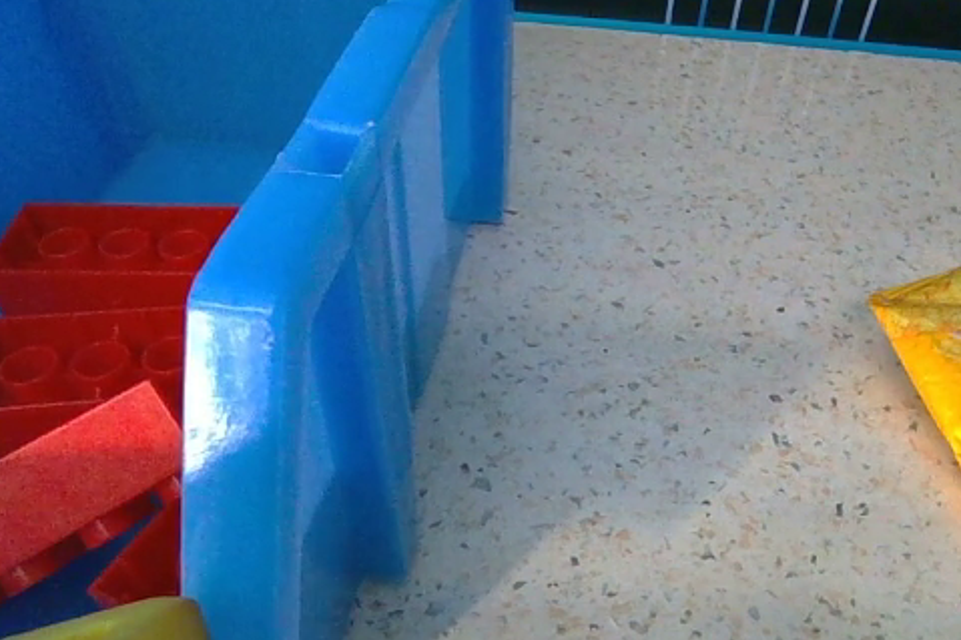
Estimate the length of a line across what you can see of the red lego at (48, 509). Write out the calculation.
Actual size ≈ 2.4 cm
Edge pixels: (15, 452), (76, 557)
Size in the image = √((76 − 15)² + (557 − 452)²) = 121 px
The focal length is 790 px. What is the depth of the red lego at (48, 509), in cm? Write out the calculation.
Depth = focal length × actual size / size in the image = 790 × 2.4 / 121 = 15.7 cm
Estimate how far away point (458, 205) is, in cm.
25.8
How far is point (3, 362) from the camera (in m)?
0.19
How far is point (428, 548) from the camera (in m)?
0.19
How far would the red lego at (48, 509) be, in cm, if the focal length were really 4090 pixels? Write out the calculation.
Depth = focal length × actual size / size in the image = 4090 × 2.4 / 121 = 81.1 cm
